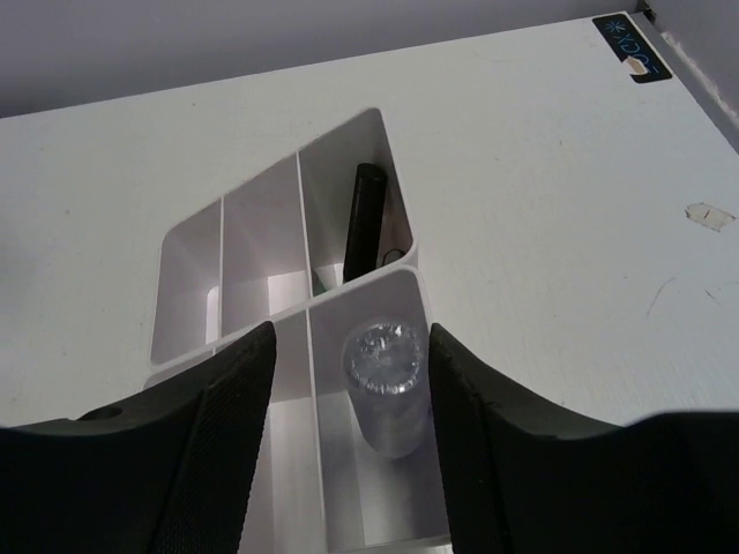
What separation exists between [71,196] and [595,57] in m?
0.515

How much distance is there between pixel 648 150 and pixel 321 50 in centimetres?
34.7

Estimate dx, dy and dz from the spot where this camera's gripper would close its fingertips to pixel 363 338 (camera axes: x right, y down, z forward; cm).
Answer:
(0.4, 0.3, 1.6)

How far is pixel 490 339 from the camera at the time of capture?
300 mm

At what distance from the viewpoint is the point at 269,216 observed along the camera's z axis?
0.284 m

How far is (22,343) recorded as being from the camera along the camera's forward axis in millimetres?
335

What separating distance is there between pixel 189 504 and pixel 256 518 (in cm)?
19.5

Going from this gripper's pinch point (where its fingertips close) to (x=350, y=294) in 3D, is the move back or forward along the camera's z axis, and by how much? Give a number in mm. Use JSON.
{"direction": "forward", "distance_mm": 37}

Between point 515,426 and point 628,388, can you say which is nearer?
point 515,426

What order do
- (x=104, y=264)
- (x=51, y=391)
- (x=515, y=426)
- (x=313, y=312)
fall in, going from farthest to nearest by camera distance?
1. (x=104, y=264)
2. (x=51, y=391)
3. (x=313, y=312)
4. (x=515, y=426)

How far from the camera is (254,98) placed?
45.7 cm

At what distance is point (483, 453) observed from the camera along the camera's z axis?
0.252 feet

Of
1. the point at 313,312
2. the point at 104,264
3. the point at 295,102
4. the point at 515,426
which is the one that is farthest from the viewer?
the point at 295,102

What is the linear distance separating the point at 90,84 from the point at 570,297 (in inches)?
21.29

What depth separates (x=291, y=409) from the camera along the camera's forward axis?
285 mm

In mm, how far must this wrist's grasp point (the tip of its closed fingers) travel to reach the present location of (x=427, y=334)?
28

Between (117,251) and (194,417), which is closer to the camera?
(194,417)

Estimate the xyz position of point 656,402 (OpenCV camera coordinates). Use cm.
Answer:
(17.2, 7.1, 26.9)

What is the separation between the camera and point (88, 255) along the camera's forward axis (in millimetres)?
373

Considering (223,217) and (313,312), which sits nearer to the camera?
(313,312)

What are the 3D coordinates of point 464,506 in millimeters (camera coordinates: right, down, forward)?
(19, 45, 92)

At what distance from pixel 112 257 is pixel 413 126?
28.3 cm

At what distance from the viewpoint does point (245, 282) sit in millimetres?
277

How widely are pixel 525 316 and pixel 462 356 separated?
0.209 meters

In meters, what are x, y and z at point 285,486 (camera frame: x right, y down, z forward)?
(-0.049, 0.118, 0.262)

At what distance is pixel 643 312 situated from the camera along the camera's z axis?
0.980 feet

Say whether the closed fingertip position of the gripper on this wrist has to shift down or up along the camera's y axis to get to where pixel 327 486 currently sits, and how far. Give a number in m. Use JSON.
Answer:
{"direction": "down", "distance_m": 0.061}
